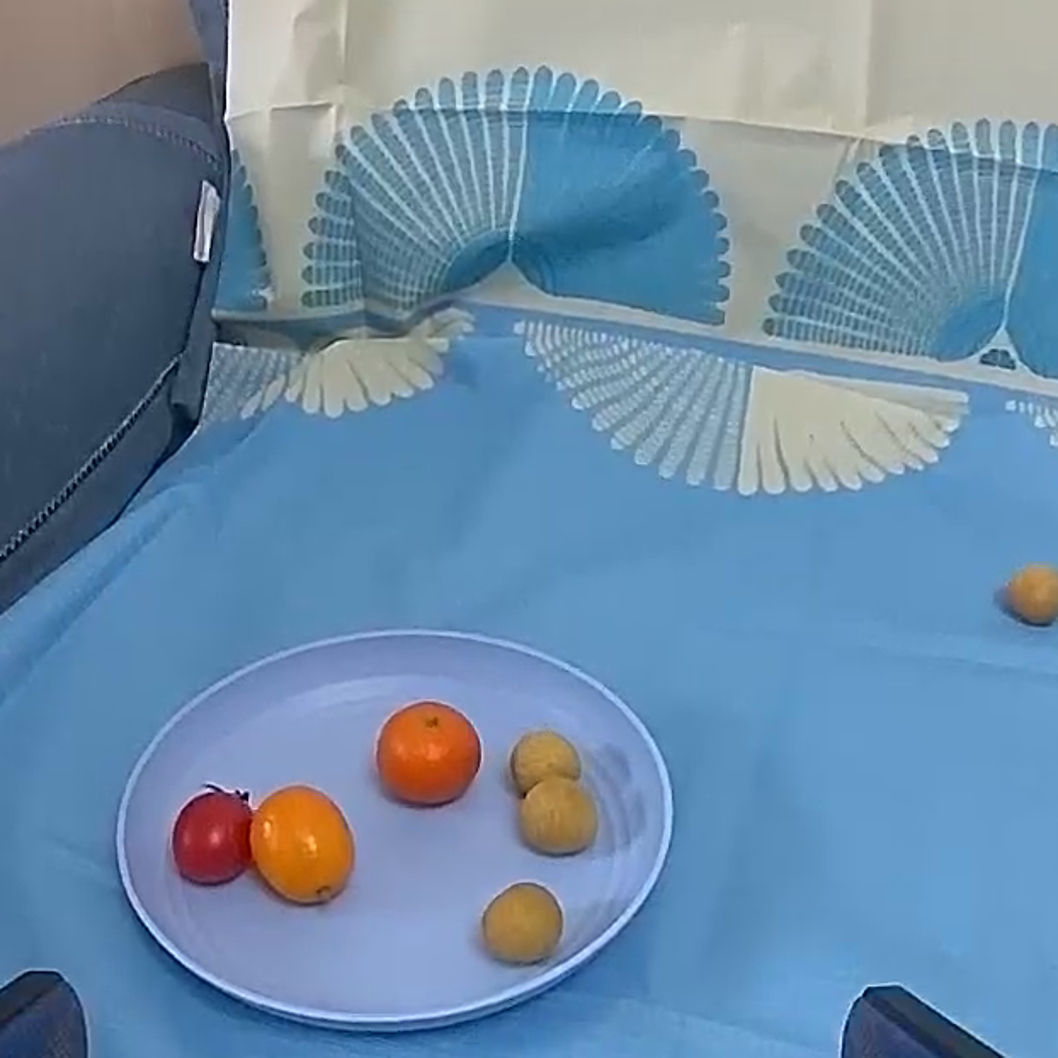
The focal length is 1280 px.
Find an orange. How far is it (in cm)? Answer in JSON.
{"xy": [305, 847], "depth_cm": 42.1}
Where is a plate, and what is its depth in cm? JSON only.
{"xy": [390, 955], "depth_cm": 41.2}
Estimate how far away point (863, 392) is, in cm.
67.9
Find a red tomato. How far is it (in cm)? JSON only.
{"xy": [210, 841], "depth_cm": 43.2}
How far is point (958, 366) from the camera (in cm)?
68.8
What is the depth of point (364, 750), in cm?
48.8
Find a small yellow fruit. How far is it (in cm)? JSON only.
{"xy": [523, 924], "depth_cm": 40.0}
